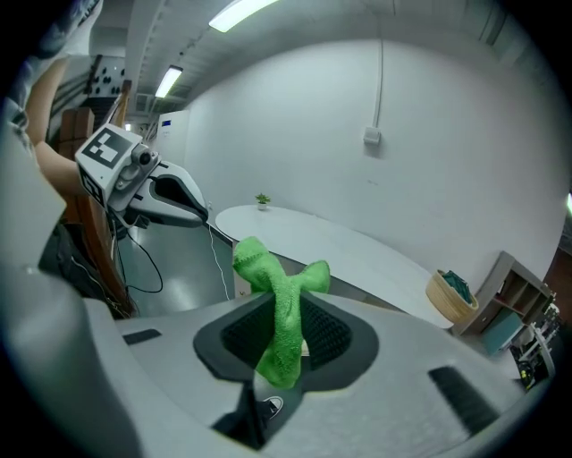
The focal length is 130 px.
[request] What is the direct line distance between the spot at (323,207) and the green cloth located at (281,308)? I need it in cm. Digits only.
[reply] 85.4
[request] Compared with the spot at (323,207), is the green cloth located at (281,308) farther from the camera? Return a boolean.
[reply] false
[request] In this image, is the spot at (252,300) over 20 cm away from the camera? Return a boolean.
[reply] false
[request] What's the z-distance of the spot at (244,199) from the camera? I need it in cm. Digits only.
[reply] 130.8
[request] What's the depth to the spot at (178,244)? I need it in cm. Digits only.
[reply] 139.8
